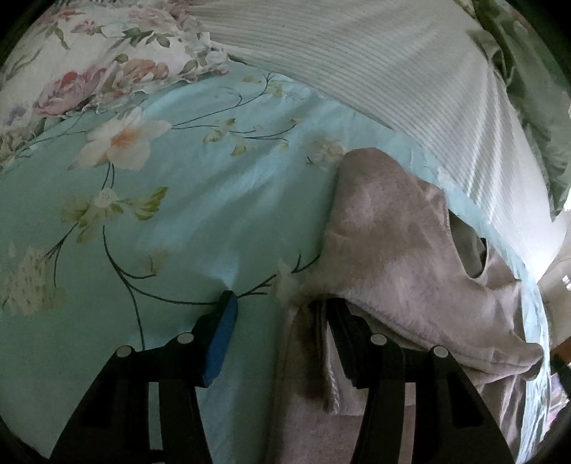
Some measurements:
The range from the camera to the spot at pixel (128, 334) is 0.08 m.
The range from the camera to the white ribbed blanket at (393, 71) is 0.25 m.
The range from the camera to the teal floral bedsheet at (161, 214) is 0.13 m.
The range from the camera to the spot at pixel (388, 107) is 0.30 m.
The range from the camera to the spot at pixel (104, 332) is 0.08 m.
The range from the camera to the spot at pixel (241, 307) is 0.12 m.
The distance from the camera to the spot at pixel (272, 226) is 0.15 m.
